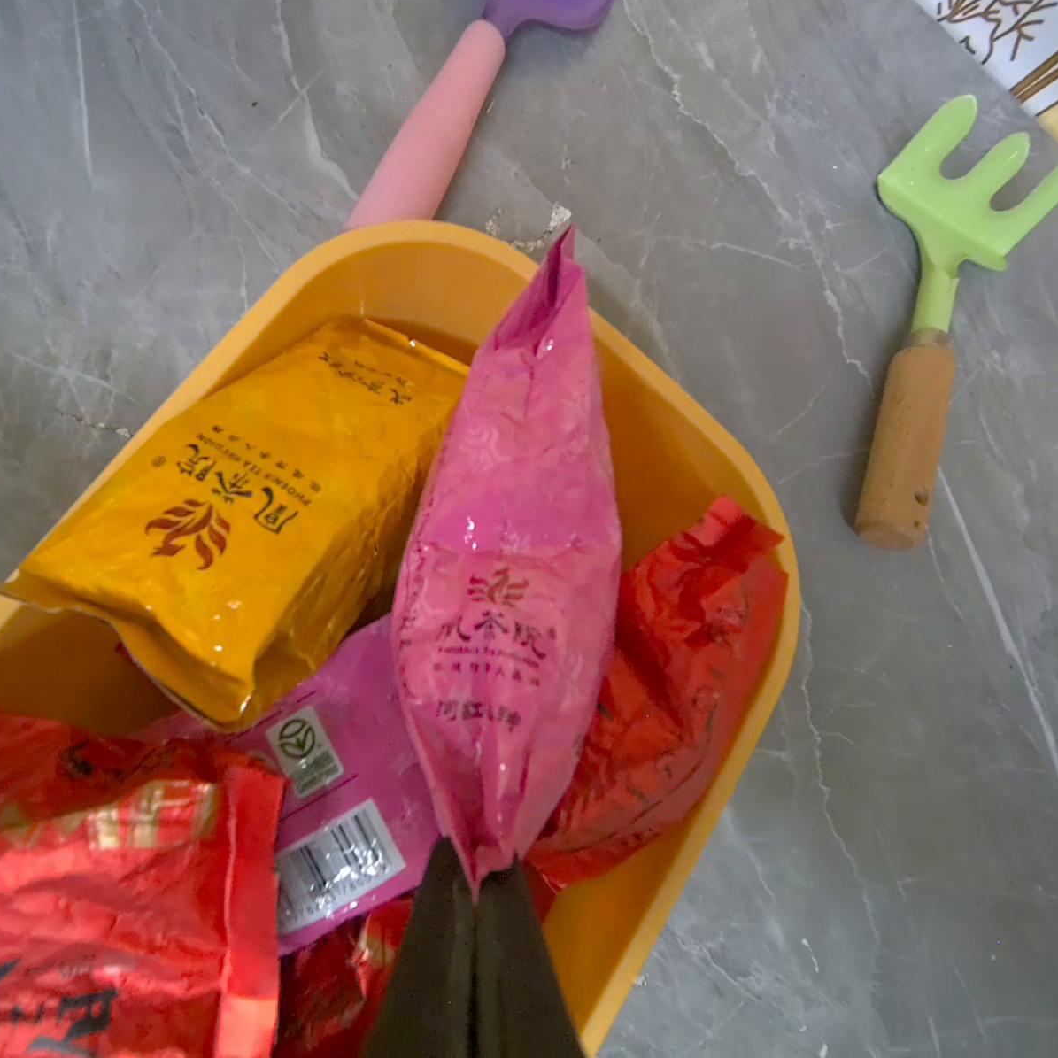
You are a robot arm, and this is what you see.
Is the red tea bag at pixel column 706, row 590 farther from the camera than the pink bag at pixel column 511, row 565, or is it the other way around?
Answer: the red tea bag
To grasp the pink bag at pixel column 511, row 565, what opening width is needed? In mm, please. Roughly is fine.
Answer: roughly 38 mm
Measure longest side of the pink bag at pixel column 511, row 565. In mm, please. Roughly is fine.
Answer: roughly 111 mm
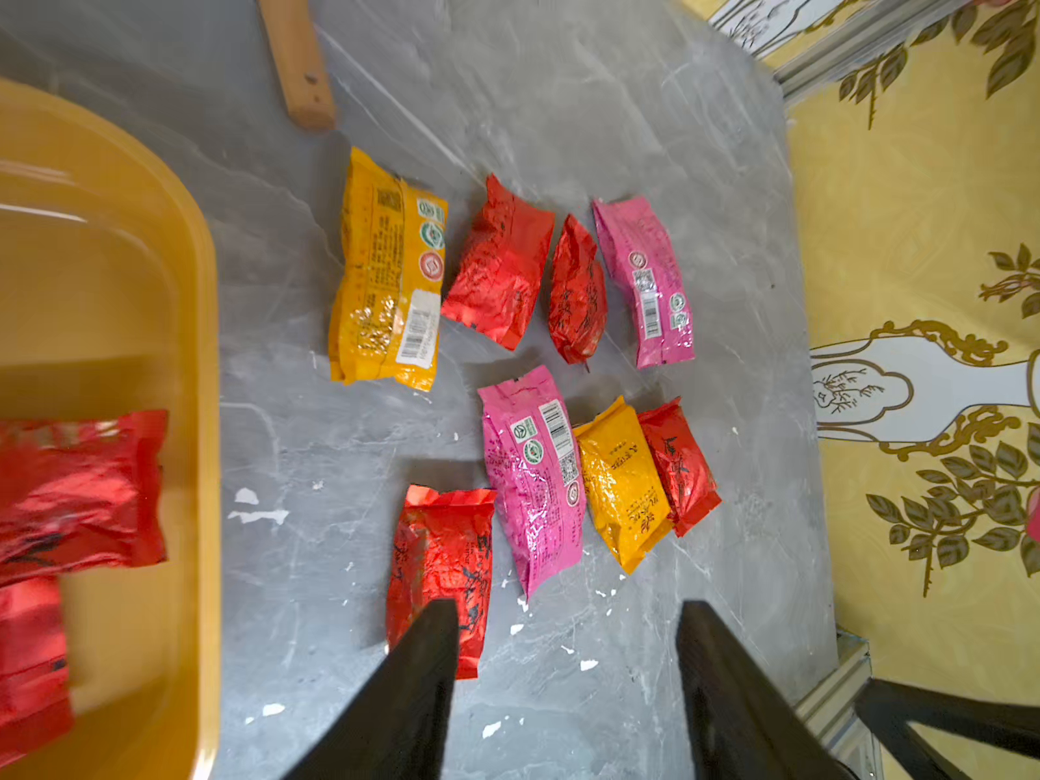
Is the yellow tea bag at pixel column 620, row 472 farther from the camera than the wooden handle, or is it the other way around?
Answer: the yellow tea bag
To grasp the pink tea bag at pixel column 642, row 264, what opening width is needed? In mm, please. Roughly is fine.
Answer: roughly 52 mm
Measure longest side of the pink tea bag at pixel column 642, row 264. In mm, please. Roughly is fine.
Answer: roughly 135 mm
